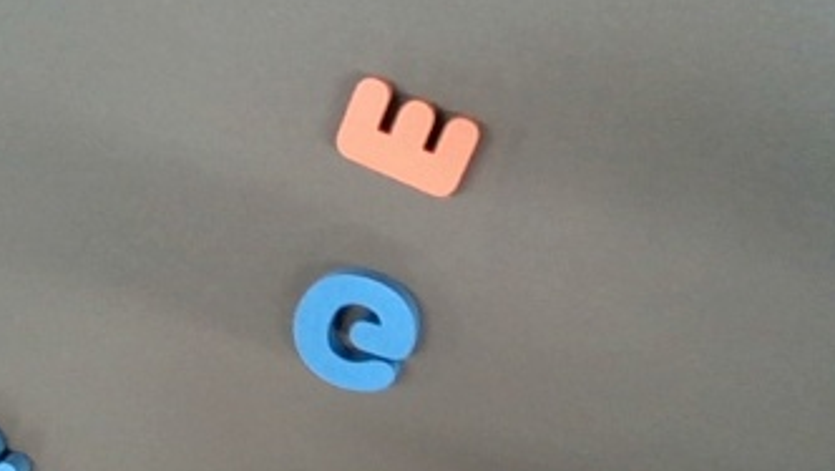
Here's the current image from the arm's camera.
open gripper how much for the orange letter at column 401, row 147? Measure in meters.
0.019 metres.
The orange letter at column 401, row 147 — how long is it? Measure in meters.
0.032 metres.
